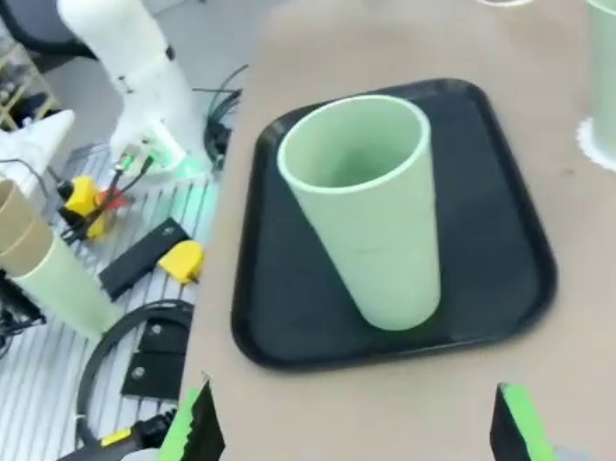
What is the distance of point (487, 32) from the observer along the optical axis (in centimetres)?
62.9

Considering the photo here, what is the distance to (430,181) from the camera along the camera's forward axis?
0.285 m

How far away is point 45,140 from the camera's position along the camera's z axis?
41.11 inches

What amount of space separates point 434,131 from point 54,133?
898 mm

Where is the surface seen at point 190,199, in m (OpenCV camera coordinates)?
(-0.190, -0.050, 0.810)

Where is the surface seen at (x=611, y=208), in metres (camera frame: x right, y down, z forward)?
(0.260, -0.022, 0.387)

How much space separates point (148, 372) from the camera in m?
0.591

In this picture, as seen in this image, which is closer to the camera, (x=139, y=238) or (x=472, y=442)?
(x=472, y=442)

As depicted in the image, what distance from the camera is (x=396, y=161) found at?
324 millimetres

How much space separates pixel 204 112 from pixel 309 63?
0.242 m

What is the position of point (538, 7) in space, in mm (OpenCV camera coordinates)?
(328, -331, 645)

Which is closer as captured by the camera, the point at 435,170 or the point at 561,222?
the point at 561,222

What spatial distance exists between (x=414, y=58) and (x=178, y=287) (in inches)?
17.40

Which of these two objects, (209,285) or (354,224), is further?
(209,285)

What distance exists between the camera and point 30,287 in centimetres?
57.6

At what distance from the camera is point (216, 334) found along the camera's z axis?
16.83 inches

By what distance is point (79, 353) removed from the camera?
66.7 centimetres

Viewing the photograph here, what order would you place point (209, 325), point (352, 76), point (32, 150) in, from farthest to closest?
point (32, 150) → point (352, 76) → point (209, 325)

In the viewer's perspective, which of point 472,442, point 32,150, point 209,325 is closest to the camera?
point 472,442

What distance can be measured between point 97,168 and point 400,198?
34.08 inches

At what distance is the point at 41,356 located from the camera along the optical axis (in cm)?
68.8

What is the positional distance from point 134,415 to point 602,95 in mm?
609

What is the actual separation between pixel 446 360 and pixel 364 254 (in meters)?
0.114
